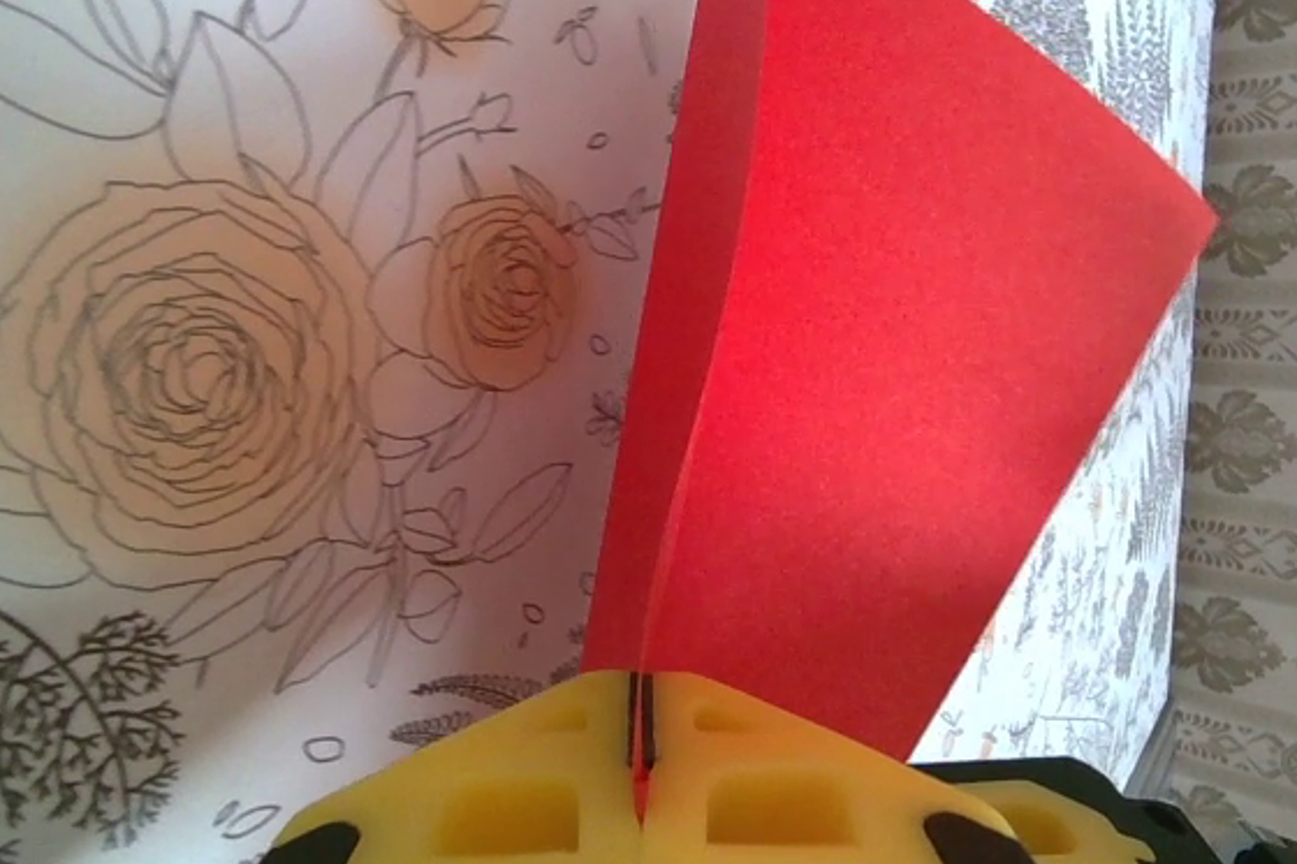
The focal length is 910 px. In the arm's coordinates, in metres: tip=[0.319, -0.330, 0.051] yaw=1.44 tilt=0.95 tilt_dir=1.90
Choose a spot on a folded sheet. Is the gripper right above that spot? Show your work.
Folded sheet: pixel (895, 339)
Where the gripper would land: (426, 642)
Error right in the picture: about 0.039 m
Error up in the picture: about 0.037 m
Picture right, in the arm's axes = (cos(yaw), sin(yaw)) = (cos(1.44), sin(1.44)) = (0.130, 0.991)
Picture up, in the arm's axes = (-sin(yaw), cos(yaw)) = (-0.991, 0.130)
Move = error right * picture right + error up * picture up = 0.039 * (0.130, 0.991) + 0.037 * (-0.991, 0.130) = (-0.032, 0.043) m
Target = tip + move = (0.319, -0.330) + (-0.032, 0.043) = (0.287, -0.287) m
Length of the move = sqrt((-0.032)^2 + 0.043^2) = 0.054 m
Lined up (within 0.02 m)? 0.054 >= 0.02, so no
